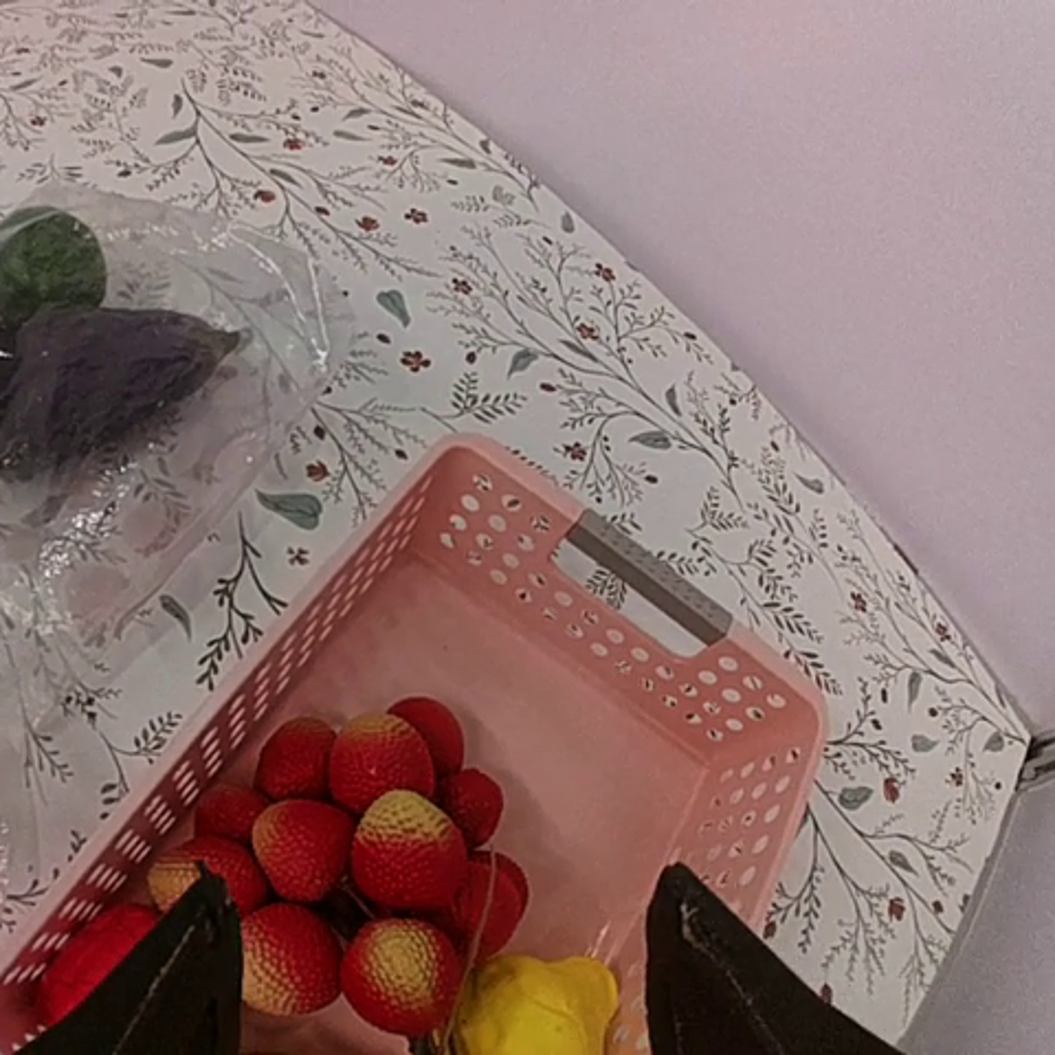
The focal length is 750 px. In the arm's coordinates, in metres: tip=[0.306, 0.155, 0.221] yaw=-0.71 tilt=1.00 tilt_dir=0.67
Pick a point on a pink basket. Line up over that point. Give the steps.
Pink basket: at (640, 757)
Going straight down, the gripper lands at: (315, 915)
Error right in the picture ≈ 0.164 m
Error up in the picture ≈ 0.072 m
Picture right, in the arm's axes = (cos(yaw), sin(yaw)) = (cos(-0.71), sin(-0.71)) = (0.758, -0.652)
Picture up, in the arm's axes = (-sin(yaw), cos(yaw)) = (0.652, 0.758)
Move = error right × picture right + error up × picture up = 0.164 × (0.758, -0.652) + 0.072 × (0.652, 0.758) = (0.171, -0.052) m
New position = tip + move = (0.306, 0.155) + (0.171, -0.052) = (0.477, 0.103) m
Distance to move = √(0.171² + (-0.052)²) = 0.179 m
Already lined up (within 0.02 m)? 0.179 ≥ 0.02, so no
